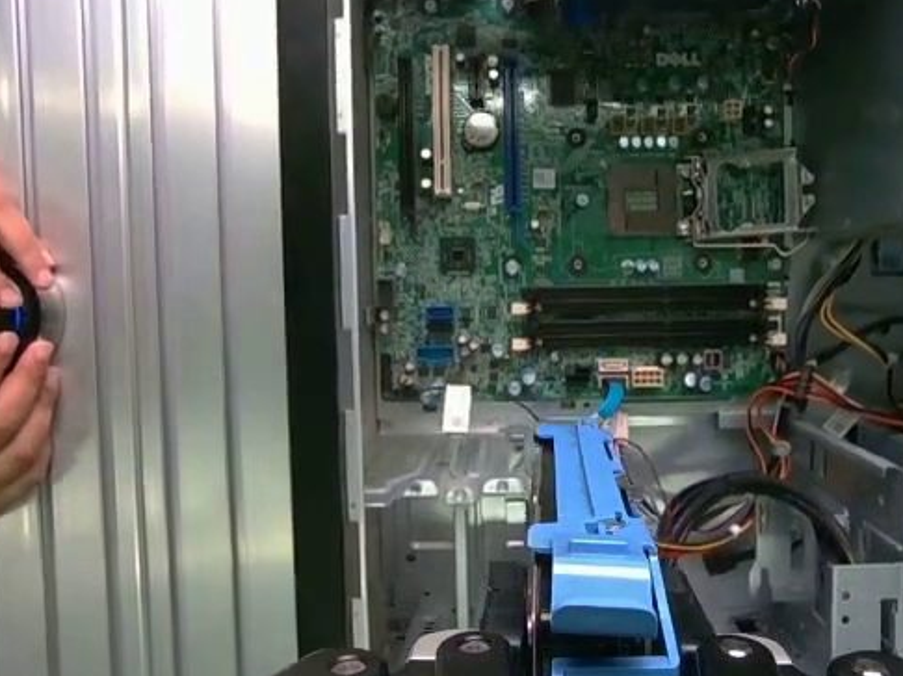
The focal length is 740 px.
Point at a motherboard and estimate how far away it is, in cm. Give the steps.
Pixel: (589, 195)
Edges: (588, 30), (592, 394)
Span in the image = sqrt((592 - 588)^2 + (394 - 30)^2) = 364 px
Real span: about 21.5 cm
Distance = focal length * real span / span in the image = 740 * 21.5 / 364 = 43.7 cm
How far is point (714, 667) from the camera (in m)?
0.106
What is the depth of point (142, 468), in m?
0.454
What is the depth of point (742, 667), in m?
0.106
